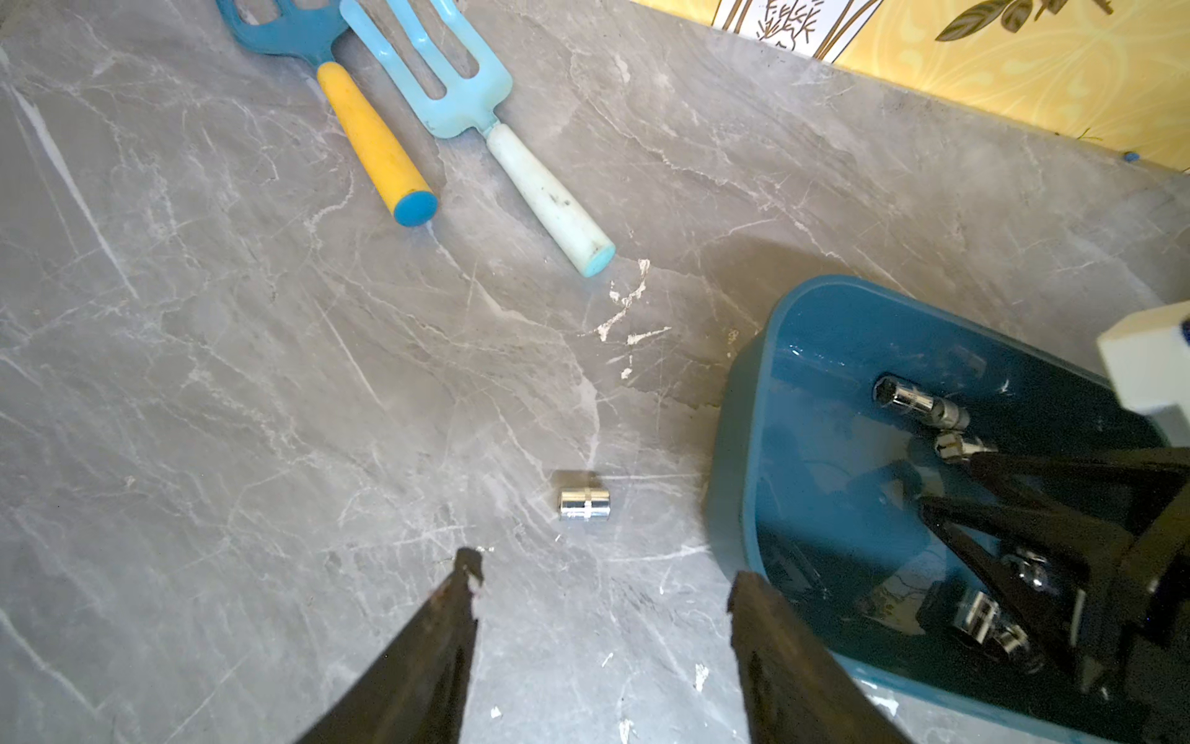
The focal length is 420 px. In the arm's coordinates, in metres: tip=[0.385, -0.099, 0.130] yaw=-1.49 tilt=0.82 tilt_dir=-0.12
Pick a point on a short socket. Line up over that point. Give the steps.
Short socket: pixel (584, 503)
Going straight down, the gripper lands at: (547, 552)
Error right in the picture ~ 0.017 m
Error up in the picture ~ 0.022 m
Picture right, in the arm's axes = (cos(yaw), sin(yaw)) = (cos(-1.49), sin(-1.49)) = (0.081, -0.997)
Picture up, in the arm's axes = (-sin(yaw), cos(yaw)) = (0.997, 0.081)
Move = error right * picture right + error up * picture up = 0.017 * (0.081, -0.997) + 0.022 * (0.997, 0.081) = (0.023, -0.015) m
New position = tip + move = (0.385, -0.099) + (0.023, -0.015) = (0.408, -0.114) m
Distance to move = sqrt(0.023**2 + (-0.015)**2) = 0.027 m
Lined up before moving (within 0.02 m)? 0.027 >= 0.02, so no
